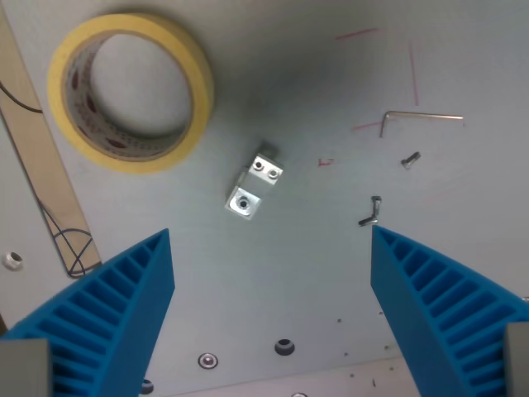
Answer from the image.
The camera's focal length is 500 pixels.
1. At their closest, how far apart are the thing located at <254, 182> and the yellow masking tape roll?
4 cm.
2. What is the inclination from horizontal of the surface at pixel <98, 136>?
90°.
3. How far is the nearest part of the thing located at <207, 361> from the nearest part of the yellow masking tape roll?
19 cm.
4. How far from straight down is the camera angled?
22°.
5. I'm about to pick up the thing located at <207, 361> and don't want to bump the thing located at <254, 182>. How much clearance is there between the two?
15 cm.
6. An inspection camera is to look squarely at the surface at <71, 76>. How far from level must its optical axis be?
3°.
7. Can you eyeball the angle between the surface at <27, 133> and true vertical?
89°.
